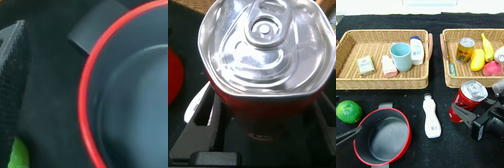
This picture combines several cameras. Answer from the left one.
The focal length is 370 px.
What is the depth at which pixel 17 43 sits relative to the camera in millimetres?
109

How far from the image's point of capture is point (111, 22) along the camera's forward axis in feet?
0.829

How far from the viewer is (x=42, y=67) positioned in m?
0.310

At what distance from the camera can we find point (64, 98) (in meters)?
0.301

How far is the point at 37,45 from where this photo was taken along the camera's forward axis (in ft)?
1.037

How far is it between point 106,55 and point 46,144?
3.35 inches

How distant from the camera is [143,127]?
0.952 feet

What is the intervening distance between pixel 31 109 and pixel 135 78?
8.6 cm

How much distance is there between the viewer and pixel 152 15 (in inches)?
10.15

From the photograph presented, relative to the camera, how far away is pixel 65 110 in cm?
29.8

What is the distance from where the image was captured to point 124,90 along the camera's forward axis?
29.9 centimetres

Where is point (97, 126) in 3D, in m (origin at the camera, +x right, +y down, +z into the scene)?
(0.011, 0.032, 0.290)

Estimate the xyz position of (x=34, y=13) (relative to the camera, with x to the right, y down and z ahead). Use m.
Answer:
(-0.042, -0.062, 0.325)

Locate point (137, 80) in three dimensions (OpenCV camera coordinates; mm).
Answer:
(44, -3, 301)

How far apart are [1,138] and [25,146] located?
196 millimetres
